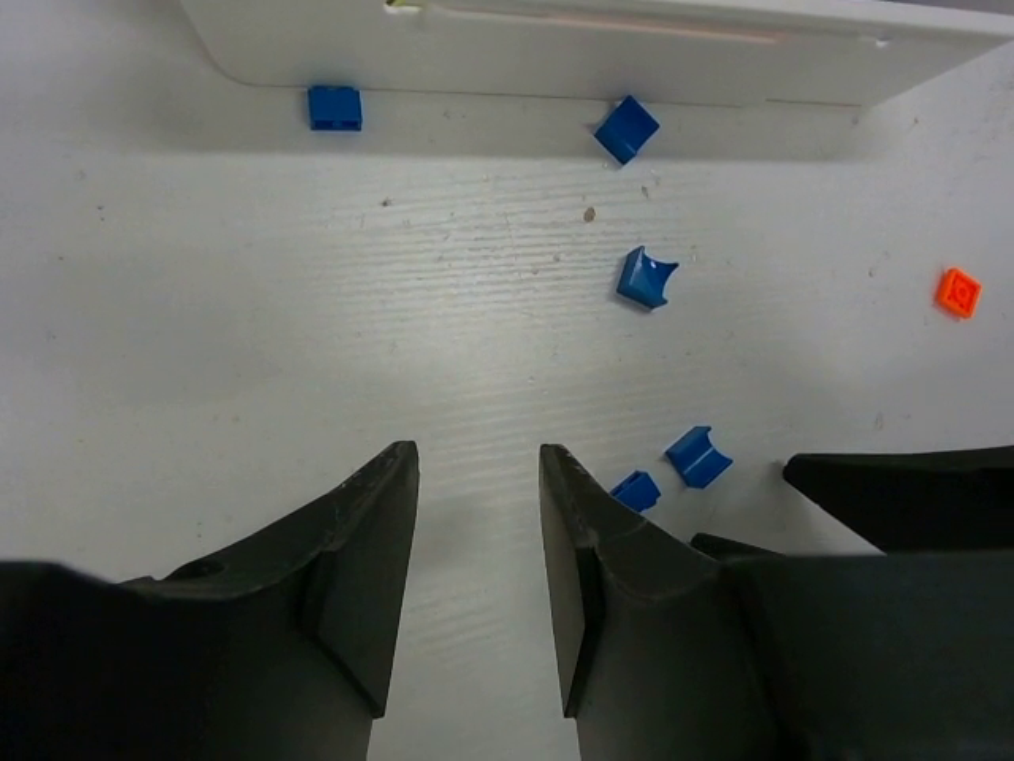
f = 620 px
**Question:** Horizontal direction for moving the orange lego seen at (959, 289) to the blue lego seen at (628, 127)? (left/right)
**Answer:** Left

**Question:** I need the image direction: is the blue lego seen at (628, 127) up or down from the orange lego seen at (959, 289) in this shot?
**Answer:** Up

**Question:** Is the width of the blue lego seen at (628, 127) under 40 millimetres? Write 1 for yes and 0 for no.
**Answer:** 1

